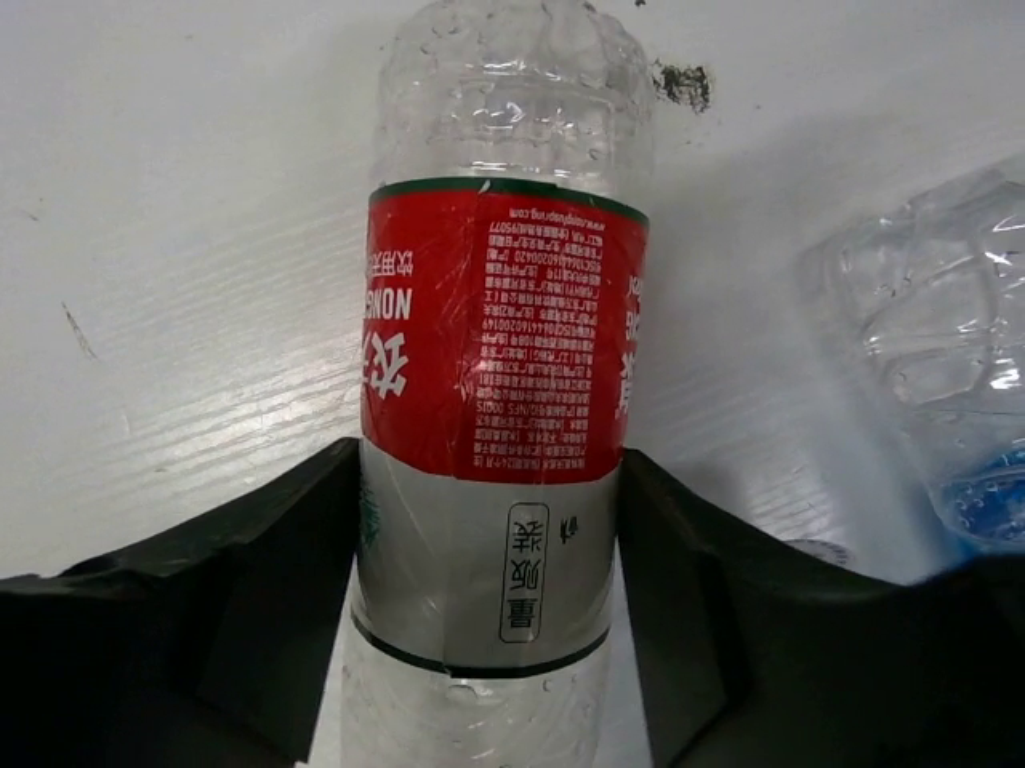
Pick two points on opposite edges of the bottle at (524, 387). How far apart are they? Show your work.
Real span ≈ 5.1 cm
Edge pixels: (364, 377), (628, 394)
Apparent span = √((628 − 364)² + (394 − 377)²) = 265 px
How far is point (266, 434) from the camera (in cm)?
17.4
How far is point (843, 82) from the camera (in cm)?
17.2
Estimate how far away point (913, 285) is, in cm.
17.6
